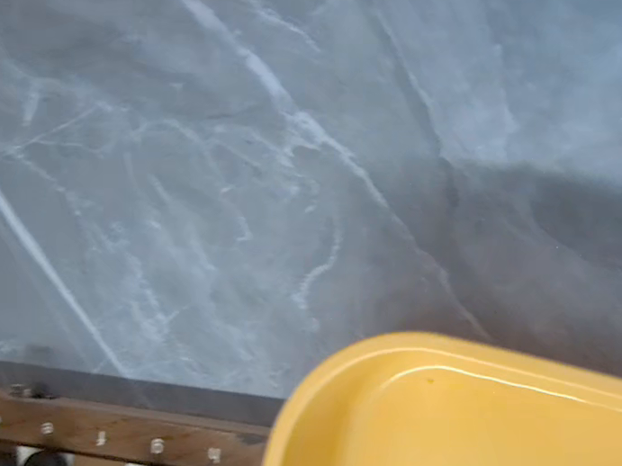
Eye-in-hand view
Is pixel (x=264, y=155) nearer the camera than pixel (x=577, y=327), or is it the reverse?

pixel (x=577, y=327)

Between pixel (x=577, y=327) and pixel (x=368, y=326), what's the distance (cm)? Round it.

9

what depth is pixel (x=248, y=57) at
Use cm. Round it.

28

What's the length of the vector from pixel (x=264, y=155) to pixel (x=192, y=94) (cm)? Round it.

4

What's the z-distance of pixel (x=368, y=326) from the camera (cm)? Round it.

25

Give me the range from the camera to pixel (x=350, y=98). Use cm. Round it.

26

